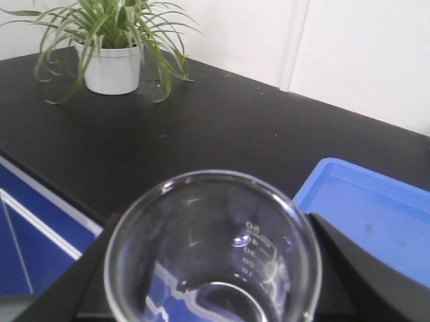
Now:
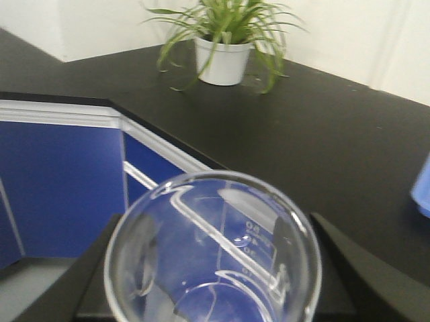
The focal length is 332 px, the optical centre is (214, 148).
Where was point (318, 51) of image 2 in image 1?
[227, 51]
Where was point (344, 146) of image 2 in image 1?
[232, 160]
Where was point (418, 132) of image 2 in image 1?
[318, 137]
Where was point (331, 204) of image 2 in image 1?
hidden
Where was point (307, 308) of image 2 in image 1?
on the gripper
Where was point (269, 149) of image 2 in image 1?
[143, 172]
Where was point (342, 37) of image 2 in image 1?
[248, 36]
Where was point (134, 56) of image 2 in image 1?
[16, 64]
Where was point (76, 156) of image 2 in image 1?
out of view
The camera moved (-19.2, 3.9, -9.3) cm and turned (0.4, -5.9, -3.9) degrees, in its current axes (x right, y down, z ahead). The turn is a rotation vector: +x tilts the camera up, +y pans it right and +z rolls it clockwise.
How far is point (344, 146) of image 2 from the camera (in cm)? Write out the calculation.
Match in image 1: (232, 160)
Lens distortion: small
With the camera's turn undone = (232, 160) rotated by (-0.4, 5.9, 3.9) degrees = (266, 165)
Disparity in x = 266 − 344 = -78 px
Pixels from centre = 266 − 214 = 52 px
Depth = (focal length × move right − pixels from centre × move ahead) ÷ disparity = (332 × (-19.2) − 52 × (-9.3)) ÷ (-78) = (-6374.4 − (-483.6)) ÷ (-78) = -5890.8 ÷ (-78) = 75.5 cm
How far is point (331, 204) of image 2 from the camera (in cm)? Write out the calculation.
Match in image 1: hidden, so can't triangulate
Estimated depth ≈ 58.8 cm
